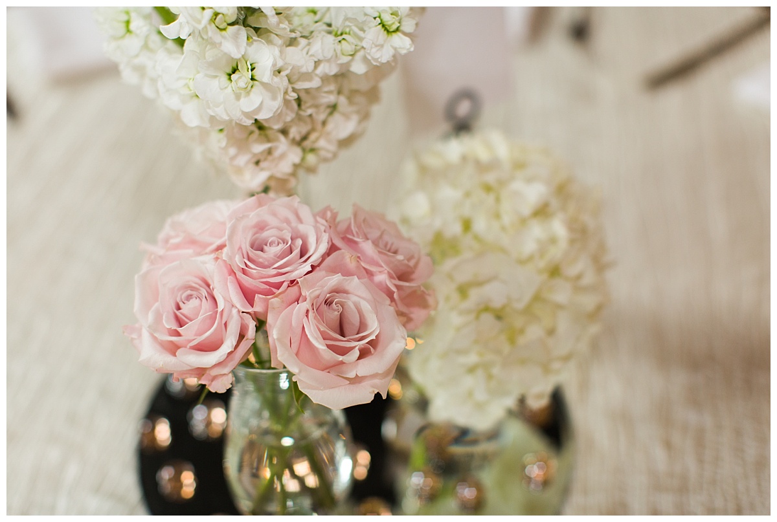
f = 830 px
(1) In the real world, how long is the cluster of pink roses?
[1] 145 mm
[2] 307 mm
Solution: 1
